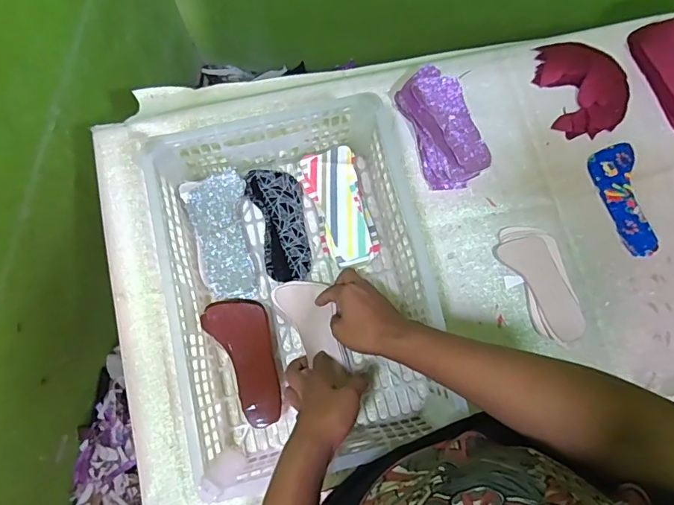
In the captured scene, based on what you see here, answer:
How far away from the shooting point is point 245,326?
648mm

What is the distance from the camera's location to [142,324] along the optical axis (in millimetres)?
675

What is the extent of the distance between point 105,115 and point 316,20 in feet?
2.028

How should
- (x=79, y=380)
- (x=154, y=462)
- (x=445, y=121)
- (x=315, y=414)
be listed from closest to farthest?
(x=315, y=414), (x=154, y=462), (x=445, y=121), (x=79, y=380)

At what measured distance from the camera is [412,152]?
2.472 feet

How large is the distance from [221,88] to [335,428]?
0.601 meters

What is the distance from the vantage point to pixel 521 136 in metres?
0.767

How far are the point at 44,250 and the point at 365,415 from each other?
0.672 meters

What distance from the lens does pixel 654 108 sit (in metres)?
0.771

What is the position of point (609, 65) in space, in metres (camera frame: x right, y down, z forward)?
(0.439, -0.302, 0.774)

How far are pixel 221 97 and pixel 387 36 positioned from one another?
714 millimetres

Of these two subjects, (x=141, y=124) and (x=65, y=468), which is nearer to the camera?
(x=141, y=124)

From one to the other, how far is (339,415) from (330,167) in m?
0.358

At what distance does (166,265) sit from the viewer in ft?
1.883

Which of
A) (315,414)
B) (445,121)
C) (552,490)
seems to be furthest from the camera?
(445,121)

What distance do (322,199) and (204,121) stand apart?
8.78 inches

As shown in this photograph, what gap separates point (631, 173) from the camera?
0.752 metres

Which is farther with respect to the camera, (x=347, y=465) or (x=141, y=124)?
(x=141, y=124)

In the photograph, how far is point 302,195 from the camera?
28.46 inches

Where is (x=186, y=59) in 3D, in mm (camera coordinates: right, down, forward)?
(-448, -575, 1417)

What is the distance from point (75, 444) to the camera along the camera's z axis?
113.2 centimetres

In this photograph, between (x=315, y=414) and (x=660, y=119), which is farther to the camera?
(x=660, y=119)

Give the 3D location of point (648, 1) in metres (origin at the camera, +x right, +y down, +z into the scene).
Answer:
(0.698, -0.564, 1.079)
